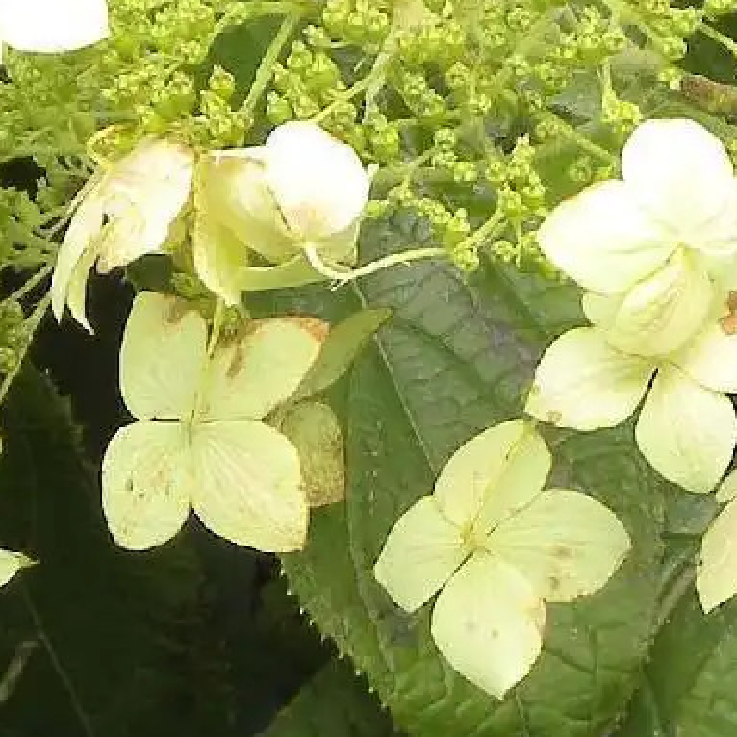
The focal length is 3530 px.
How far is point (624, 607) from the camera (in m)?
0.408
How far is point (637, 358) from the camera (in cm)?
33.9
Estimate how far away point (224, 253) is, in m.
0.338
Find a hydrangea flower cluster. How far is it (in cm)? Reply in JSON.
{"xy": [516, 12], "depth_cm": 35.4}
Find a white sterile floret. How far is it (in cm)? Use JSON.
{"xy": [499, 555], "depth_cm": 36.0}
